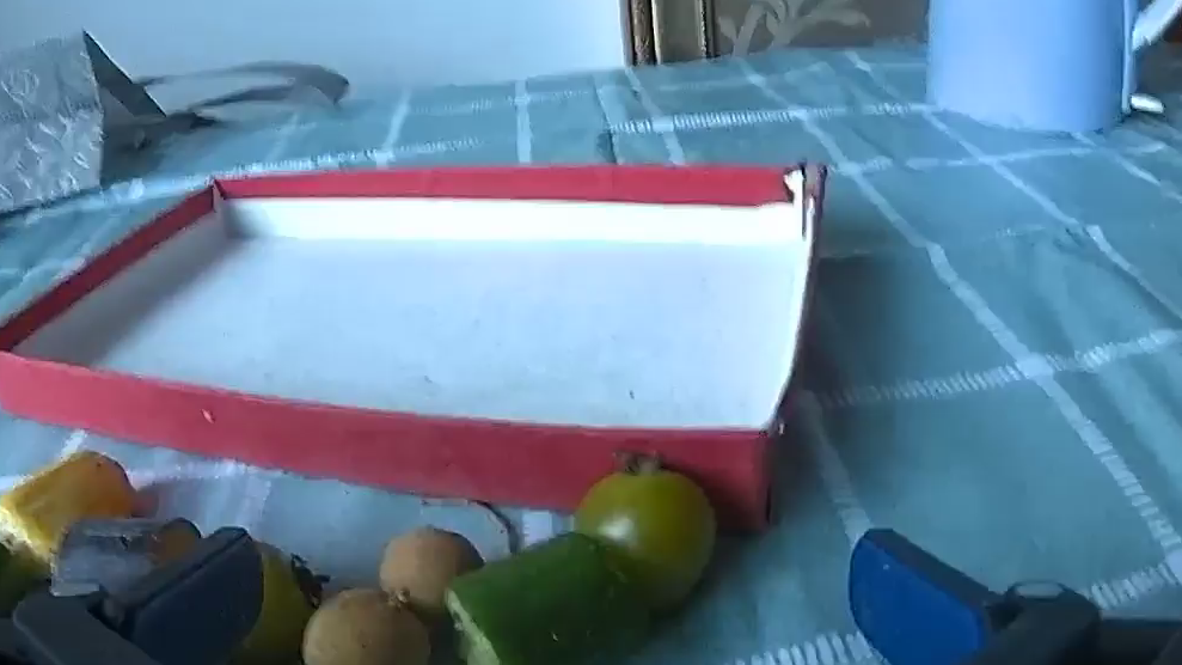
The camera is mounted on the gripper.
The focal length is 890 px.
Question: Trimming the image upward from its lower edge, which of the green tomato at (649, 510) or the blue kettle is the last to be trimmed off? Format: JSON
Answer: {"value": "the blue kettle"}

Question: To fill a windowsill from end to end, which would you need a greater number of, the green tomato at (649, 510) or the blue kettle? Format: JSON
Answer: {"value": "the green tomato"}

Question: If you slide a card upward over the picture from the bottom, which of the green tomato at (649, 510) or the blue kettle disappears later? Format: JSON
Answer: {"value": "the blue kettle"}

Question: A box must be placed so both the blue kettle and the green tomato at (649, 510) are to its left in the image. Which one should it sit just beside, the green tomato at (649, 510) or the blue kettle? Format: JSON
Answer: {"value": "the blue kettle"}

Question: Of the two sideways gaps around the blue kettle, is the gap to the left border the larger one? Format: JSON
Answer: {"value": "yes"}

